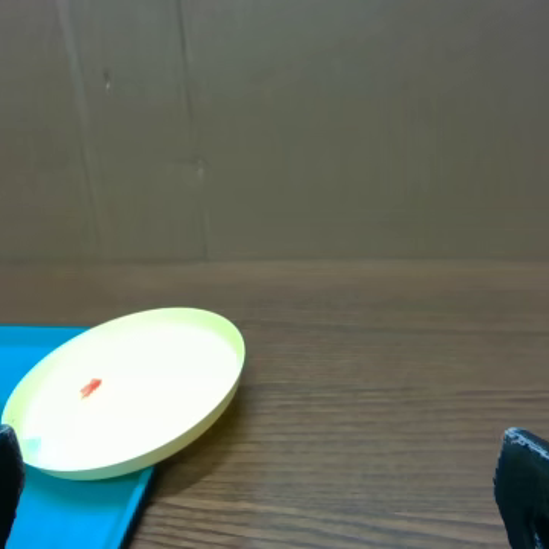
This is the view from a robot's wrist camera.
**If the tray at (75,516) were pushed directly away from the centre of the photo, which way would it move in the image, left or right?
(A) right
(B) left**
B

**Which side of the image, right or left, is farther from the plate at (127,394)?
(A) right
(B) left**
A

**Would turning the camera right swing it toward or away from the tray at (75,516)?
(A) toward
(B) away from**
B

